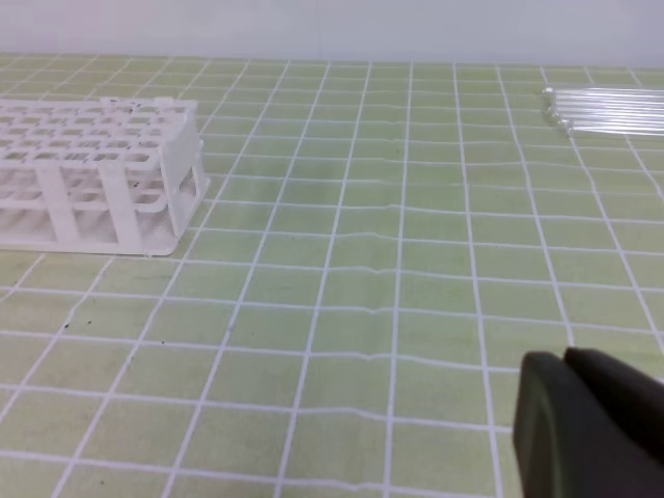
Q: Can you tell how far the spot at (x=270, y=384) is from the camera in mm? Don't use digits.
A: three hundred twenty-one millimetres
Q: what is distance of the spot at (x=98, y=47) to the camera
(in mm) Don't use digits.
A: seven hundred seventy-three millimetres
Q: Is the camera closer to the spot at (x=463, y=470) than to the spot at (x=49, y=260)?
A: yep
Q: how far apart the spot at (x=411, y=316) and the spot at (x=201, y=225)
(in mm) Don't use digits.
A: one hundred seventy-one millimetres
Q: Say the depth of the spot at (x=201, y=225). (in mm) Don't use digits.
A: four hundred forty-six millimetres
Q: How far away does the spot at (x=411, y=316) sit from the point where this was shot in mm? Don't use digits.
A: three hundred sixty millimetres
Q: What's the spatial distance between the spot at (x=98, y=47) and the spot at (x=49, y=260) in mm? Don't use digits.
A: four hundred fifty-six millimetres
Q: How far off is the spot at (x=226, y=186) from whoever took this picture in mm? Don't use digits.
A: four hundred ninety-two millimetres
